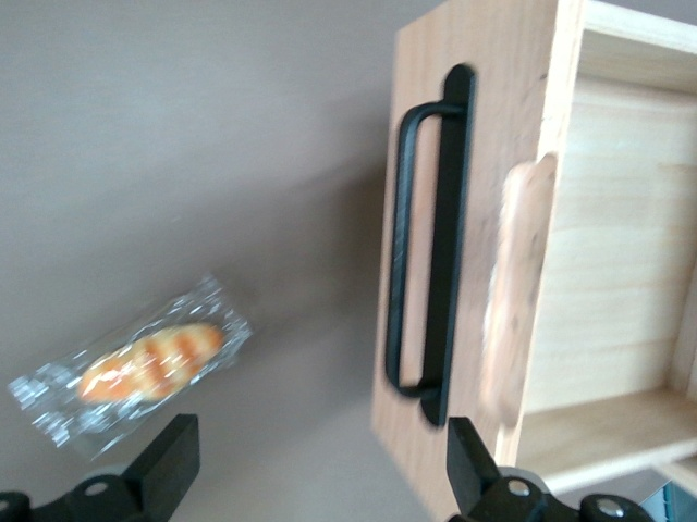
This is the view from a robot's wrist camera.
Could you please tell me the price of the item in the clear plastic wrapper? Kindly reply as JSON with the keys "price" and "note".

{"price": null, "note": "The price can't be told from the photo."}

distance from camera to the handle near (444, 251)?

23.1 cm.

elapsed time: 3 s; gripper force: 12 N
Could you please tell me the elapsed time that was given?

3 s

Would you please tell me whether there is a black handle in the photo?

Yes, there is a black handle in the photo.

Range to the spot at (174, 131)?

36.9 cm.

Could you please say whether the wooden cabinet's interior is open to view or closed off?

The wooden cabinet's interior is open to view.

